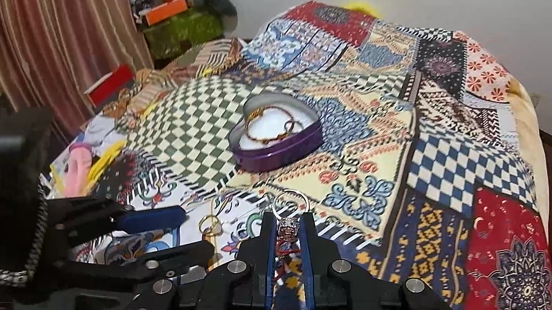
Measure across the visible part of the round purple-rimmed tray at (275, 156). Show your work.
True span ≈ 10.0 cm
Edge pixels: (229, 144), (317, 114)
Span in pixels = √((317 − 229)² + (144 − 114)²) = 93 px
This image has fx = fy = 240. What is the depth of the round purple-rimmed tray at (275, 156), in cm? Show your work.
Depth = focal length × true span / span in pixels = 240 × 10.0 / 93 = 25.8 cm
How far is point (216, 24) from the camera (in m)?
1.535
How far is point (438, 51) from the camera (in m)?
0.499
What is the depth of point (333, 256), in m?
0.087
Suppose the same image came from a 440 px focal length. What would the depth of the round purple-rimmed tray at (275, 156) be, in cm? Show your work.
Depth = focal length × true span / span in pixels = 440 × 10.0 / 93 = 47.3 cm
